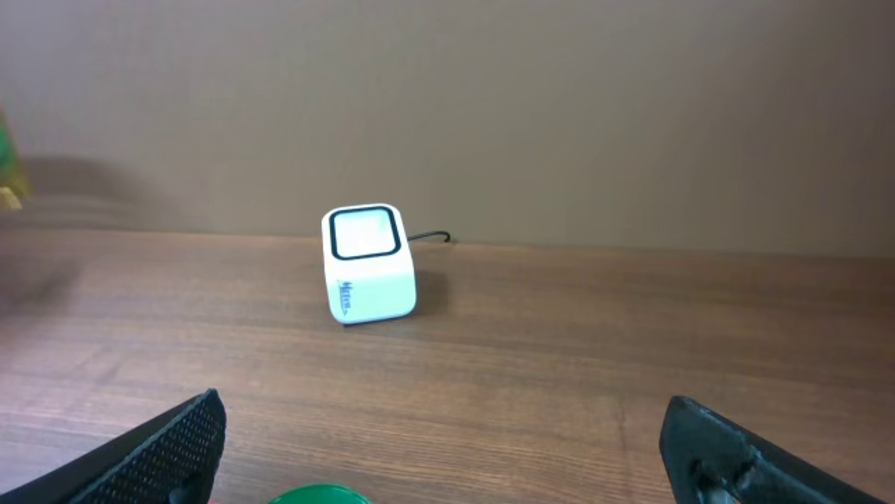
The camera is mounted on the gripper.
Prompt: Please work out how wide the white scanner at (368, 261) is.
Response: That'd be about 89 mm.

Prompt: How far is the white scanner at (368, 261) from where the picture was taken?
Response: It's about 469 mm away.

